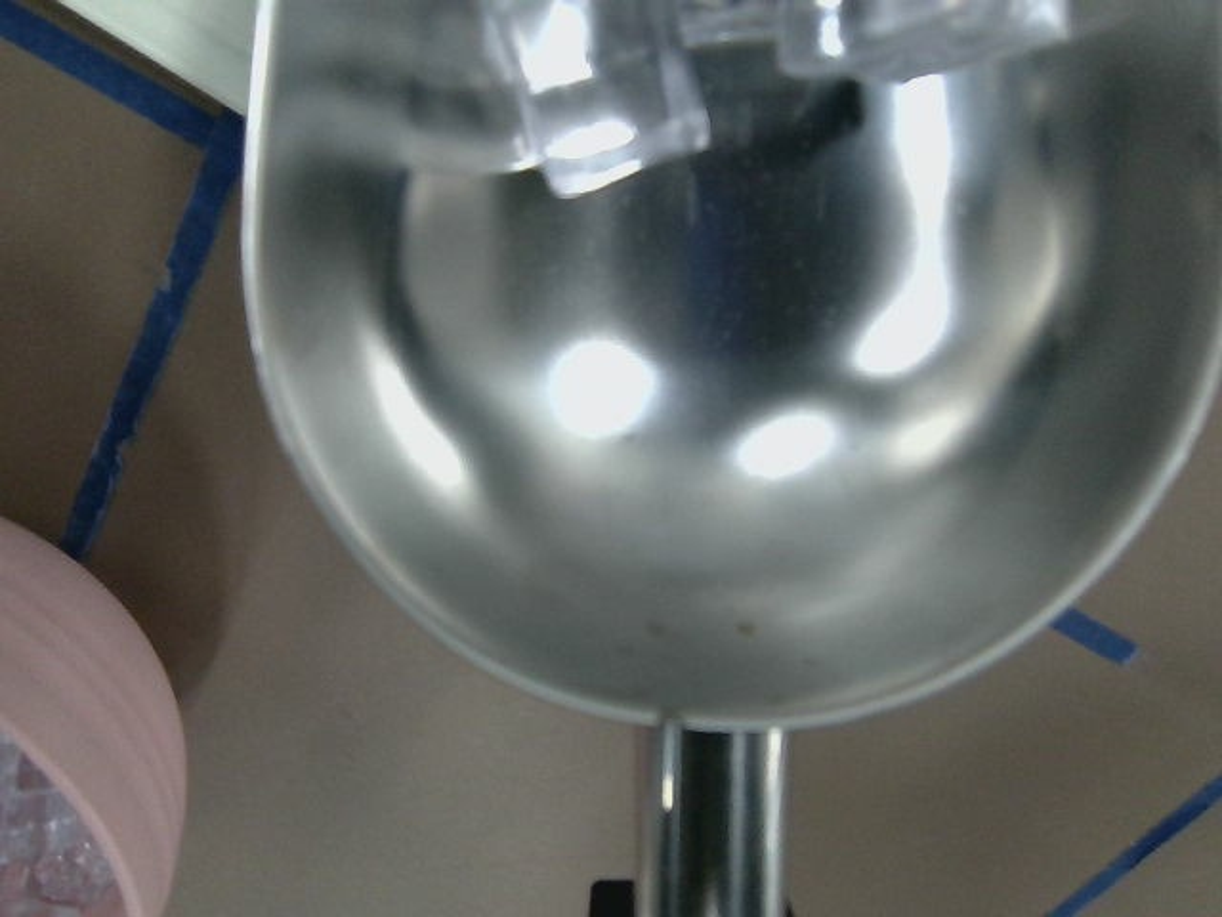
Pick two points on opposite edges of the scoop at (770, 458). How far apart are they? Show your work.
True size: about 9.9 cm
Edges: (293, 458), (1184, 458)
Size in the image = 1184 - 293 = 891 px
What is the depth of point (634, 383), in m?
0.122
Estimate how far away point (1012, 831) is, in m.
0.336
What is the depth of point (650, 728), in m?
0.088
